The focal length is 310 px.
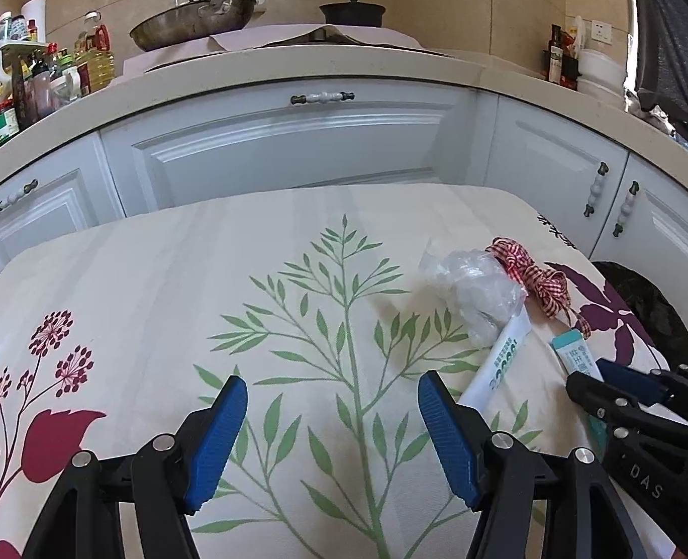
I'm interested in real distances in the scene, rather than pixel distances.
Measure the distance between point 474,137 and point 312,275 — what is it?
27.38 inches

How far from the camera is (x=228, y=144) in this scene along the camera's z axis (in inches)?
18.64

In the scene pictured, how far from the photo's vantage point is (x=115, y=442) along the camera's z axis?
111 mm

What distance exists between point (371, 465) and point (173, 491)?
0.291ft

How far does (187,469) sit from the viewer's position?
0.062 m

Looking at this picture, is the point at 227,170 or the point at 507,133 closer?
the point at 227,170

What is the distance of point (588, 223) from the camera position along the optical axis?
0.470 m

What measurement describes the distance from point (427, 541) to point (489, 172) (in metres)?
0.784

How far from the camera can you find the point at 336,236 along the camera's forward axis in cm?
25.7

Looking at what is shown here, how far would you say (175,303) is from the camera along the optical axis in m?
0.193

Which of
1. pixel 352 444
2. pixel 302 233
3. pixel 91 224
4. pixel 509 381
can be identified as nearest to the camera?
pixel 352 444

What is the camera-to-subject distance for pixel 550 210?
0.553 metres

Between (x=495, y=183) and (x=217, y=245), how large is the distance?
686 mm

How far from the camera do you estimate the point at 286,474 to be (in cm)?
11.2

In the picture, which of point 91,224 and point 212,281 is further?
point 91,224

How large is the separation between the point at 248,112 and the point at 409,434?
521 mm

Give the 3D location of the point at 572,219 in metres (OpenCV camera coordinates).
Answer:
(0.477, -0.134, 0.507)

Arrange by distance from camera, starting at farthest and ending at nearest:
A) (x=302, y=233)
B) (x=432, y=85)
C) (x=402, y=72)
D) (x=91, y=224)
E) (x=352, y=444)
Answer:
(x=432, y=85), (x=402, y=72), (x=91, y=224), (x=302, y=233), (x=352, y=444)

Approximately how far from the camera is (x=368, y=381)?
151 mm

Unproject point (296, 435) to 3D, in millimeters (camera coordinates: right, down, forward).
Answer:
(-22, 71, 128)

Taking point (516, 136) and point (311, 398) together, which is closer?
point (311, 398)

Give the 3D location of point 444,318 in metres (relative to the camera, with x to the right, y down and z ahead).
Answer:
(0.064, 0.024, 0.187)

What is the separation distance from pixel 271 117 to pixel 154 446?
1.761 feet
